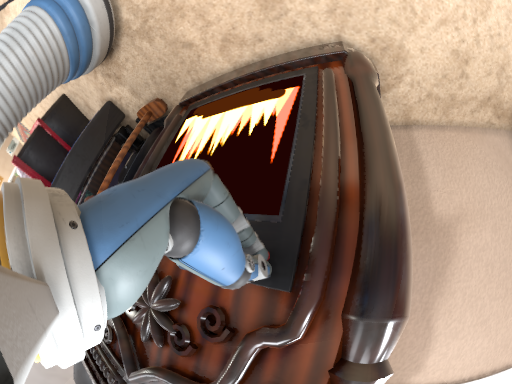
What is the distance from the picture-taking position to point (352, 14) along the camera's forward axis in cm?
38.0

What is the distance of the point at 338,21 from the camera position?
0.420 m

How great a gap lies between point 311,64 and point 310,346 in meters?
0.693

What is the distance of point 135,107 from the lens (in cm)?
101.1

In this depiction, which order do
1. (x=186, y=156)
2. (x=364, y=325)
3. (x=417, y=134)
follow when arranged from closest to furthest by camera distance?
(x=364, y=325) → (x=186, y=156) → (x=417, y=134)

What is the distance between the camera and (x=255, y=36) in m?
0.547

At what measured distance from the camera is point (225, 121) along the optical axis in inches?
20.59

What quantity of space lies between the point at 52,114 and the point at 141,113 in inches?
35.16

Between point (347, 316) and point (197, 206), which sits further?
point (347, 316)

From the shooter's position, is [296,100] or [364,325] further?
[296,100]

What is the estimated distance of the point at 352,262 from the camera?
0.744ft

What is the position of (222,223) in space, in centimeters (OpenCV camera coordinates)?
(-2.2, 2.1, 12.9)

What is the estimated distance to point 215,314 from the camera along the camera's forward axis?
10.19 inches

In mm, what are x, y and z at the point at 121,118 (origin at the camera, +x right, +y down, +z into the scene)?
(-904, -494, 1045)

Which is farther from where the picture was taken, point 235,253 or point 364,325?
point 364,325

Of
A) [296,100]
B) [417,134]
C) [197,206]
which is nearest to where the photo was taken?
[197,206]

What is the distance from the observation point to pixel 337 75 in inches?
17.06

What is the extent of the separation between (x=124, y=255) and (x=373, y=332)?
245 millimetres

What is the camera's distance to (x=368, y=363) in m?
0.142

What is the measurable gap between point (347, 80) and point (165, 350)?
2.403 ft

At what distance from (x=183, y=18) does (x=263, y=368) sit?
98.6cm

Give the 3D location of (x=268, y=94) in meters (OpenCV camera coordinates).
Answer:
(0.035, -0.269, 0.498)

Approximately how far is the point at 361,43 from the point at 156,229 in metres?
0.753
